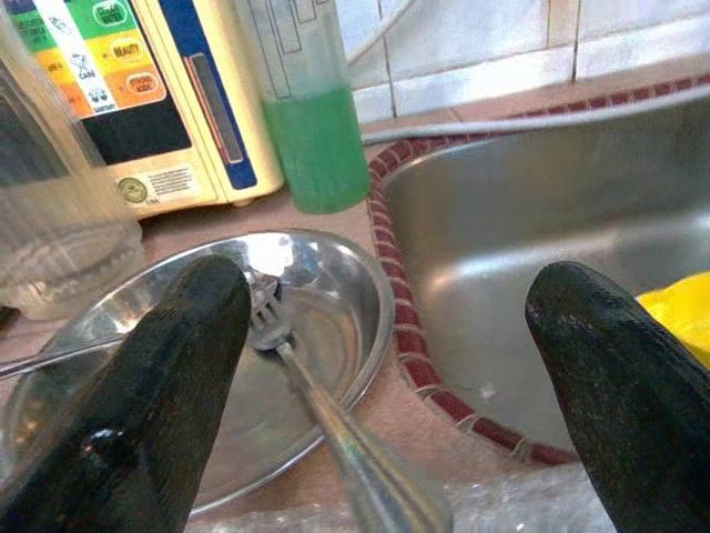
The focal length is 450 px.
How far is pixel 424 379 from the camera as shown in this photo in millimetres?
187

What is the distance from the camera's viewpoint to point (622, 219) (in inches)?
17.95

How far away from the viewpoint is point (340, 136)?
0.975ft

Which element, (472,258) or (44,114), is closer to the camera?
(44,114)

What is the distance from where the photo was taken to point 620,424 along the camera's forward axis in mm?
69

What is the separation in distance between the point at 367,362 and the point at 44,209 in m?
0.220

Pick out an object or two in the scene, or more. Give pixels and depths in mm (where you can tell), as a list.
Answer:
- fork [305, 383]
- steel plate [334, 301]: 219 mm

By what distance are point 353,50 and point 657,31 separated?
30.7 centimetres

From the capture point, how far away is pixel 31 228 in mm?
256

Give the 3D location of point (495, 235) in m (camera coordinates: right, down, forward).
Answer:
(0.140, -0.030, 0.452)

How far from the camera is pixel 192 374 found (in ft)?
0.234

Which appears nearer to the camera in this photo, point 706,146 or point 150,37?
point 150,37

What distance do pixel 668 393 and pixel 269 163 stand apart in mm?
282

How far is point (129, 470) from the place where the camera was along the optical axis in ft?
0.186

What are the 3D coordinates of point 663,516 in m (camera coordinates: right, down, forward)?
(0.043, 0.035, 0.062)

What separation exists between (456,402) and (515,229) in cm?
31.4

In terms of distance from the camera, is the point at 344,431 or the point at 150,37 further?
the point at 150,37

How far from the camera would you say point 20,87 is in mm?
242
